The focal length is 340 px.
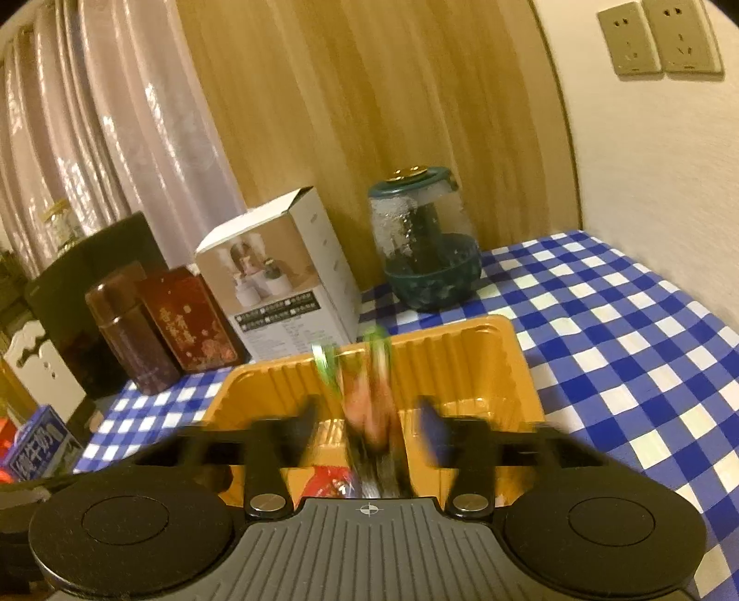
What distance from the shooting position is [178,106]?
3.454 feet

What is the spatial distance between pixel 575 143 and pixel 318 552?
594mm

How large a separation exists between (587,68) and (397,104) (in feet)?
0.918

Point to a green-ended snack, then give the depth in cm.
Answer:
[364, 393], 13.5 cm

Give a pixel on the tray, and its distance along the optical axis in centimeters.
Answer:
(517, 370), 21.4 centimeters

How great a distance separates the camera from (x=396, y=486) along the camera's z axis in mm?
114

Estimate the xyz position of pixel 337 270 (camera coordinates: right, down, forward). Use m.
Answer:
(-0.040, -0.063, 0.438)

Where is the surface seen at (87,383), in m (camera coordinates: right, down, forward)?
(-0.795, 0.181, 0.723)

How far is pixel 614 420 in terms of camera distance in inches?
8.39

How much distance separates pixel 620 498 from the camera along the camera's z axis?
4.8 centimetres

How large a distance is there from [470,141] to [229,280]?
1.230 ft

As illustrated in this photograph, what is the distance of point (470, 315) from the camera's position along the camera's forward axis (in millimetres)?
398

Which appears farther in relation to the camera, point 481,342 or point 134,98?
point 134,98

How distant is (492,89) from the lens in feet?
1.286

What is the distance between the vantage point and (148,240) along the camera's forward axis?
792 millimetres

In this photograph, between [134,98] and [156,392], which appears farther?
[134,98]

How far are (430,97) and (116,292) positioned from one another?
0.530 metres

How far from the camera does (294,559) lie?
0.043 metres
